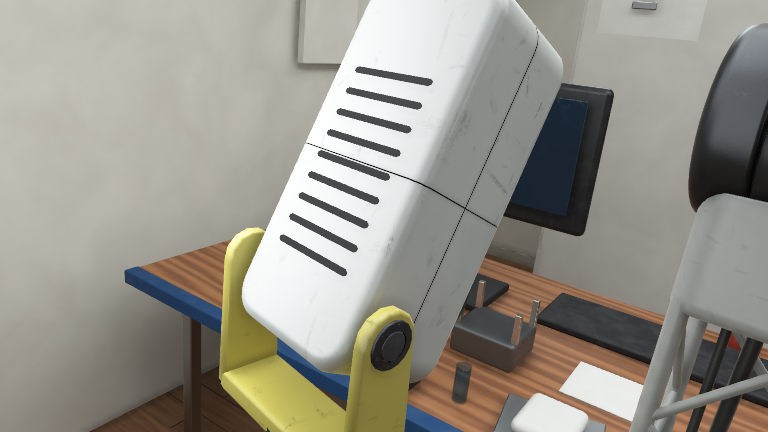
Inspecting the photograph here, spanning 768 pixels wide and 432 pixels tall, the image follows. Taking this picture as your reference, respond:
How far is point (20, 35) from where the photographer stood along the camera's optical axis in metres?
1.651

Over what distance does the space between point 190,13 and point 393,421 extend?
2.093 meters

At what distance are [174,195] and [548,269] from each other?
6.003 ft

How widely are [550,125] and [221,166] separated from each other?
136.7cm

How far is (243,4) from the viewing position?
225.9cm

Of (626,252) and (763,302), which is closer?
(763,302)

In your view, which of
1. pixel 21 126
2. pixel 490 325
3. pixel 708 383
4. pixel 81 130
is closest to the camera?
pixel 708 383

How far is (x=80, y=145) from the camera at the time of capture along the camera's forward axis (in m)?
1.874

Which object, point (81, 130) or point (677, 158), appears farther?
point (677, 158)

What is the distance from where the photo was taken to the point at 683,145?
248.3 cm

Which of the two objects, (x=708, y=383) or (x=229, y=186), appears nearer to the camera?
(x=708, y=383)

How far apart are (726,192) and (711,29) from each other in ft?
7.901

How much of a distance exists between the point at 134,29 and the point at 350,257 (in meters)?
1.934

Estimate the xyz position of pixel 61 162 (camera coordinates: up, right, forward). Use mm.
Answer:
(170, -1023, 1838)

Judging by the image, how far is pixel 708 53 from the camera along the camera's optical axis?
2.363 meters

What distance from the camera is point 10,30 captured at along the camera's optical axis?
1.628m

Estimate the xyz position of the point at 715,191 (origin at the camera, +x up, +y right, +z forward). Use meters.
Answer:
(0.015, 0.198, 0.345)

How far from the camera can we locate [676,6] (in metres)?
2.394

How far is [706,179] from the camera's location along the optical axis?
34.4 cm

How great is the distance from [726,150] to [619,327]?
5.010 feet

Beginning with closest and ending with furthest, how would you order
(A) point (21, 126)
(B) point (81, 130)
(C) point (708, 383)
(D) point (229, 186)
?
(C) point (708, 383)
(A) point (21, 126)
(B) point (81, 130)
(D) point (229, 186)

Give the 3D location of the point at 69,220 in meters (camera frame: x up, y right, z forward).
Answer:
(-0.015, -1.036, 1.908)

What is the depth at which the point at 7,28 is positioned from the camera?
162.0 cm
